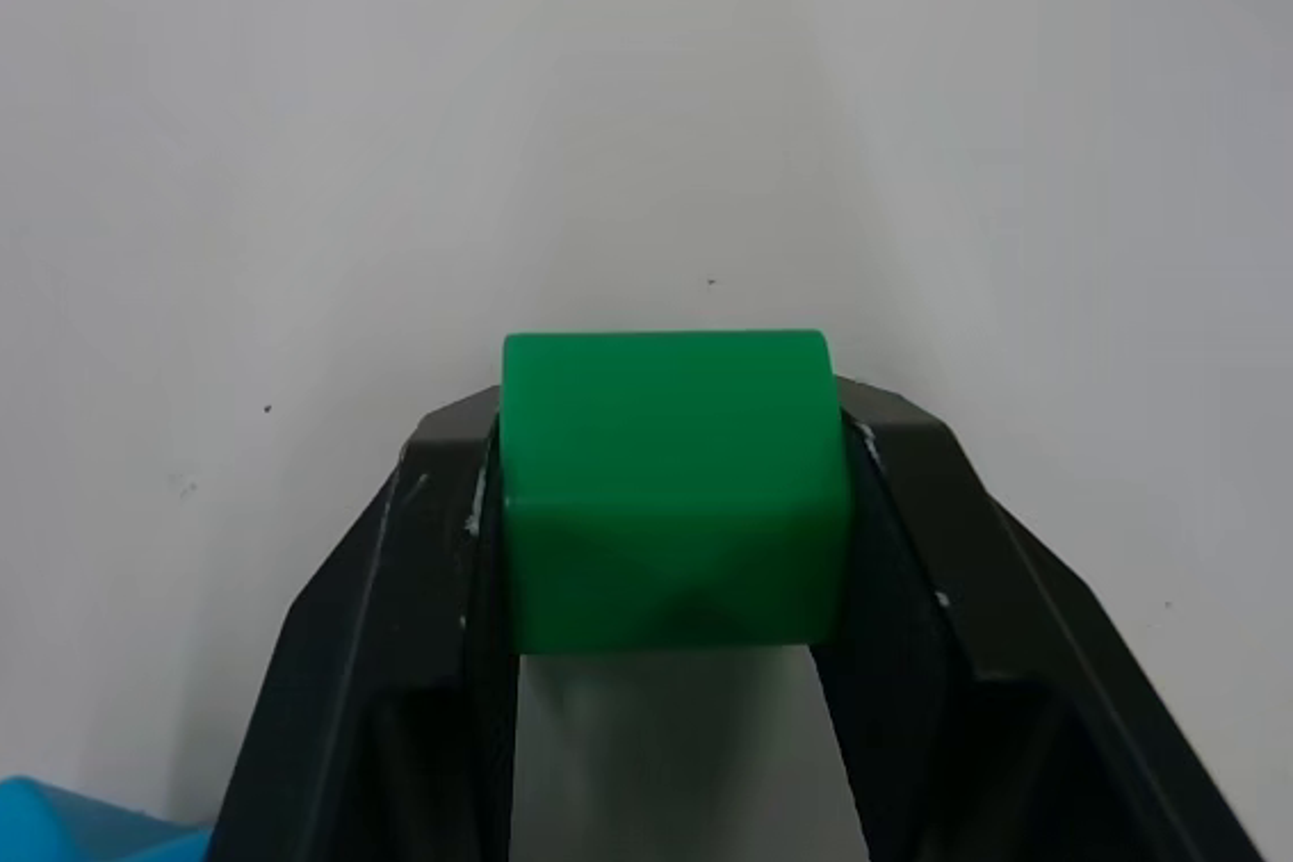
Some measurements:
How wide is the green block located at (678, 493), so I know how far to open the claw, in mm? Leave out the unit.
28
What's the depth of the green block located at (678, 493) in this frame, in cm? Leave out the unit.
7.1
